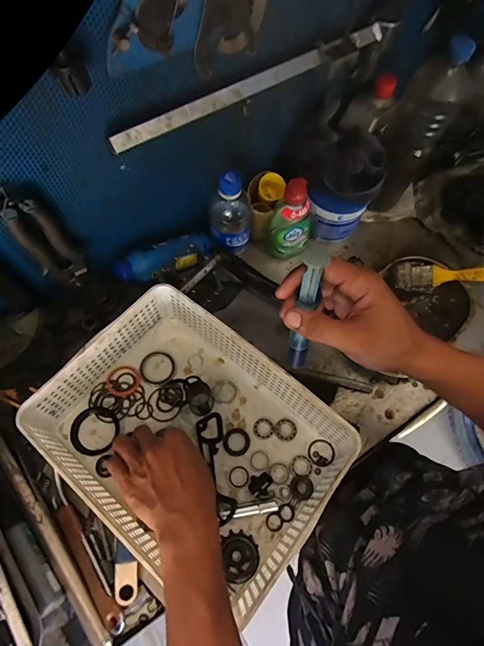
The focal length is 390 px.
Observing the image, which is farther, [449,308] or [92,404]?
[449,308]

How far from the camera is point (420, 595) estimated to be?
0.882 ft

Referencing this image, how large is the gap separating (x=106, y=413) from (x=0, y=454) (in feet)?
0.44

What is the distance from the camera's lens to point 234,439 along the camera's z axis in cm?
50.3

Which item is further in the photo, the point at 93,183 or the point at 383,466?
the point at 383,466

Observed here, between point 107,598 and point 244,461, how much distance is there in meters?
0.21

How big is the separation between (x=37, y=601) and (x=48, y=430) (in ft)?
0.60

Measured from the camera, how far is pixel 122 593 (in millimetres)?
435

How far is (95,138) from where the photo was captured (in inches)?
15.95

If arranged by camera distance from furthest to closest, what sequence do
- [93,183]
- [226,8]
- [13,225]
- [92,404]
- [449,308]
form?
1. [449,308]
2. [92,404]
3. [93,183]
4. [13,225]
5. [226,8]

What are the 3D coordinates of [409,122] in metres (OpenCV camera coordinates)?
(0.228, -0.272, 0.524)

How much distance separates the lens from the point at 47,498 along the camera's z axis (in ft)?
1.61

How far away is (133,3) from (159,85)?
0.261ft

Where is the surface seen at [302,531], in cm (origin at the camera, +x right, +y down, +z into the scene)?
(6.3, 21.5, 39.9)

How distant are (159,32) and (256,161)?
24.4cm

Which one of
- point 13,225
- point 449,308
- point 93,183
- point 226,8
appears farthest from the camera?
point 449,308

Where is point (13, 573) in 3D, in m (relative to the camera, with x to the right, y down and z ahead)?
(-0.255, 0.280, 0.432)

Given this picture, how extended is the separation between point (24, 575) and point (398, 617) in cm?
39.8

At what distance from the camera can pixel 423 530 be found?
12.84 inches

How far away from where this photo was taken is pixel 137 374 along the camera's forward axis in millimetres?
542

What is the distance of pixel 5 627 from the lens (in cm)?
37.4

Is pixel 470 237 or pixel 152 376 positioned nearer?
pixel 152 376

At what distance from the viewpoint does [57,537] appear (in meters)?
0.47
